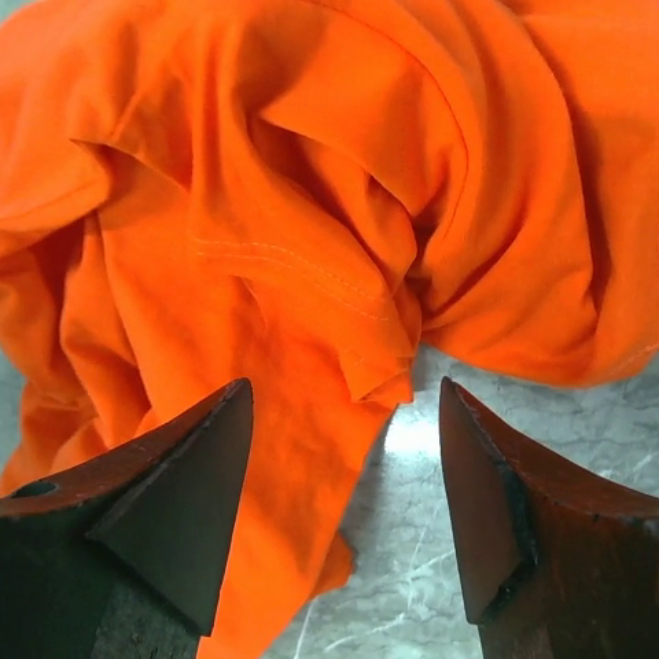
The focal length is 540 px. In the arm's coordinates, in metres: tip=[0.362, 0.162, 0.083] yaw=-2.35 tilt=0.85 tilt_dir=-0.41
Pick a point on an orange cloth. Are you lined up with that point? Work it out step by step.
Orange cloth: at (279, 192)
Going straight down, the gripper lands at: (395, 368)
Error right in the picture ≈ -0.019 m
Error up in the picture ≈ 0.055 m
Picture right, in the arm's axes = (cos(yaw), sin(yaw)) = (cos(-2.35), sin(-2.35)) = (-0.703, -0.711)
Picture up, in the arm's axes = (-sin(yaw), cos(yaw)) = (0.711, -0.703)
Move = error right * picture right + error up * picture up = -0.019 * (-0.703, -0.711) + 0.055 * (0.711, -0.703) = (0.052, -0.025) m
Target = tip + move = (0.362, 0.162) + (0.052, -0.025) = (0.414, 0.137) m
Distance to move = sqrt(0.052^2 + (-0.025)^2) = 0.058 m
Lined up (within 0.02 m)? 0.058 >= 0.02, so no
